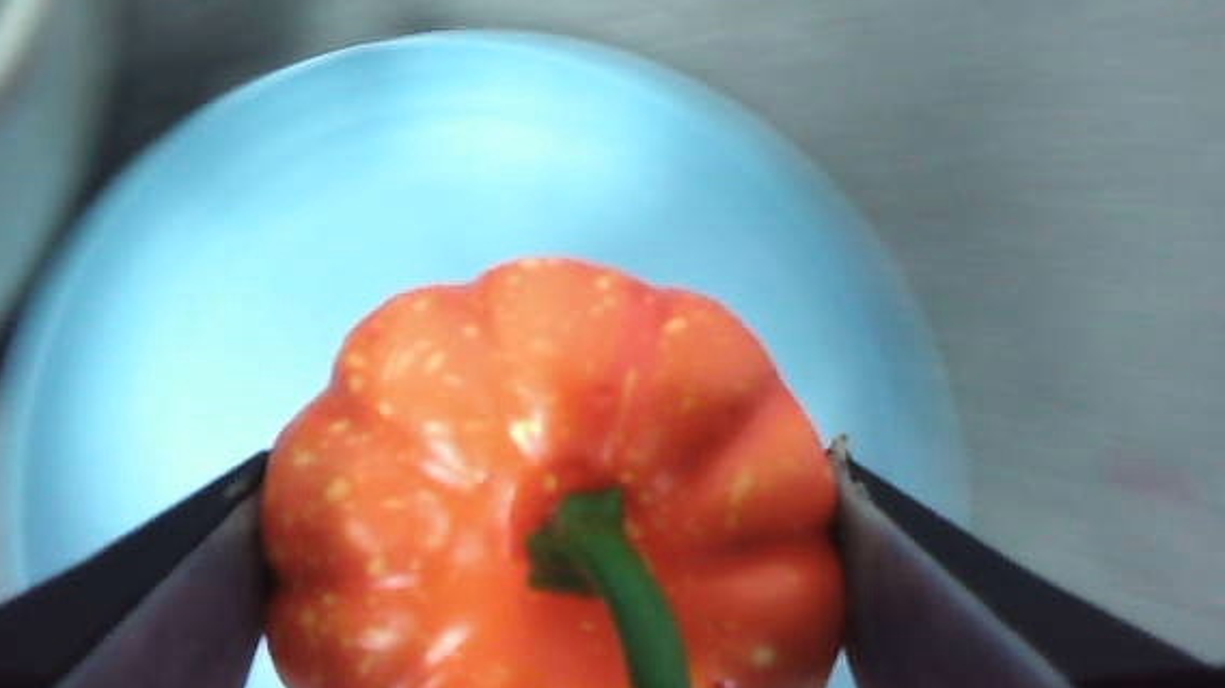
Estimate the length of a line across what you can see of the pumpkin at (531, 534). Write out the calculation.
Physical size ≈ 6.6 cm
Edge pixels: (264, 534), (829, 534)
Size in the image = 829 − 264 = 565 px
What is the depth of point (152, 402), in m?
0.22
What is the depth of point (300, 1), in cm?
24.9
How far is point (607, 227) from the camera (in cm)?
24.1
